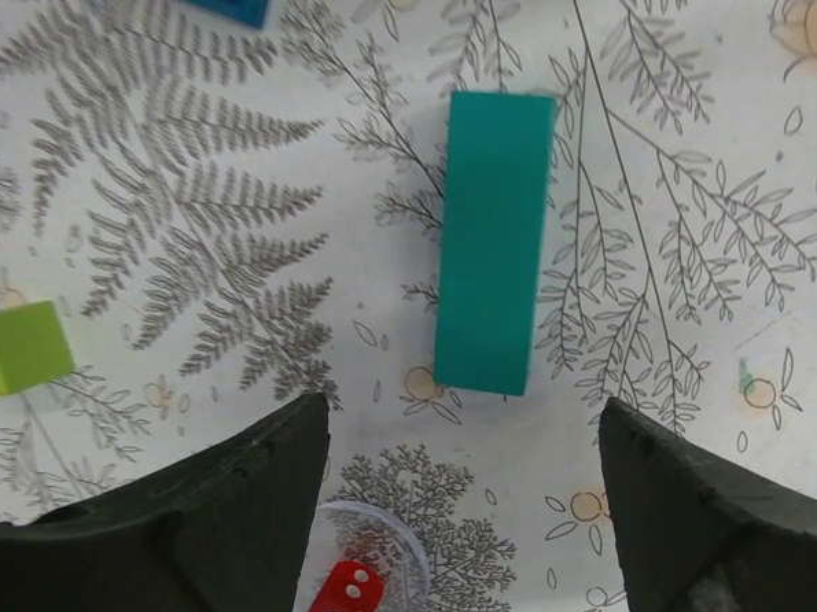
Which one is closer up, the teal brick located at [500, 122] or the small red die located at [346, 603]? Answer in JSON.

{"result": "teal brick"}

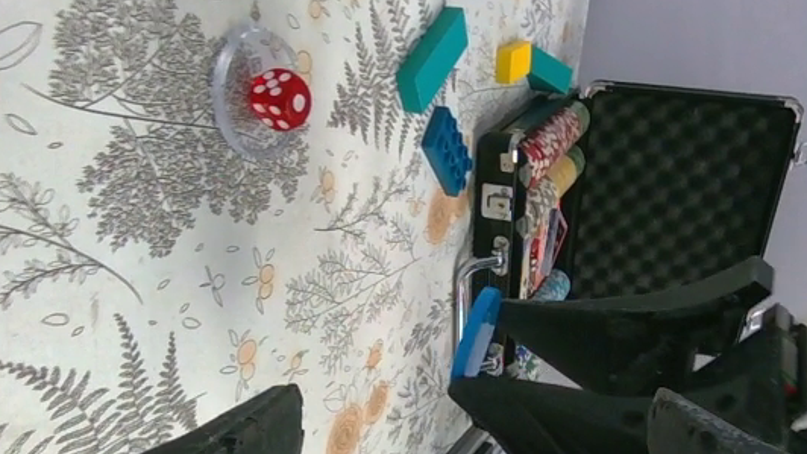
Which one is closer up, the yellow brick located at [516, 50] or the blue bumpy brick located at [445, 149]? Answer in JSON.

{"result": "blue bumpy brick"}

